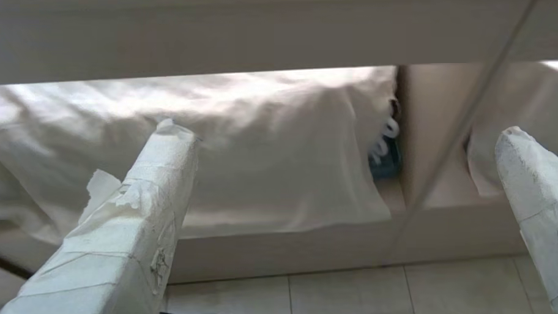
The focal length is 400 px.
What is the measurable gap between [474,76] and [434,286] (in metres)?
0.800

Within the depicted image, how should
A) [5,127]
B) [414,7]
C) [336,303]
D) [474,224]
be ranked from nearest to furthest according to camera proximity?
1. [414,7]
2. [5,127]
3. [474,224]
4. [336,303]

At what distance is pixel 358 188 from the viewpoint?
727mm

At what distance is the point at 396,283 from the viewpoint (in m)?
1.082

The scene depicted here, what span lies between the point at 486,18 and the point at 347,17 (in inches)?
5.40

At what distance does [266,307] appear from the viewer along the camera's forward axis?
1.080 meters

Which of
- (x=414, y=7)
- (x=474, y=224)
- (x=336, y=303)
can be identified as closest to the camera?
(x=414, y=7)

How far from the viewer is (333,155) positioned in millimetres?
687

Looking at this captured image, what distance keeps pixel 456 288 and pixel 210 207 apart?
0.753 meters

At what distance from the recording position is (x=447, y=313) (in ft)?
3.406

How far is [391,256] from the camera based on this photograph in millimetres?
1008

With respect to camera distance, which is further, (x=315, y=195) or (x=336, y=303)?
(x=336, y=303)

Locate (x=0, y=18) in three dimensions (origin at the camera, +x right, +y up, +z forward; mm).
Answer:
(-227, 113, 346)

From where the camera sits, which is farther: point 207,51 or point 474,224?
point 474,224

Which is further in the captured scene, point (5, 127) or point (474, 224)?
point (474, 224)

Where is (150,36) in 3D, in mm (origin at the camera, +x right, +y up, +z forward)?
(-114, 108, 367)

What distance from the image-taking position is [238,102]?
67.0 cm

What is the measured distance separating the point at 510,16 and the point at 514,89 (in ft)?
1.224

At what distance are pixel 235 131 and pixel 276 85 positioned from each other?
102mm

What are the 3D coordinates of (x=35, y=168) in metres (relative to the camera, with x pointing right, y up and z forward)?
(-0.418, -0.019, 0.719)

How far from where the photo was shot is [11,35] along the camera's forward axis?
1.188ft

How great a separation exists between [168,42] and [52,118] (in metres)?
0.412

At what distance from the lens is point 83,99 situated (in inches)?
27.13
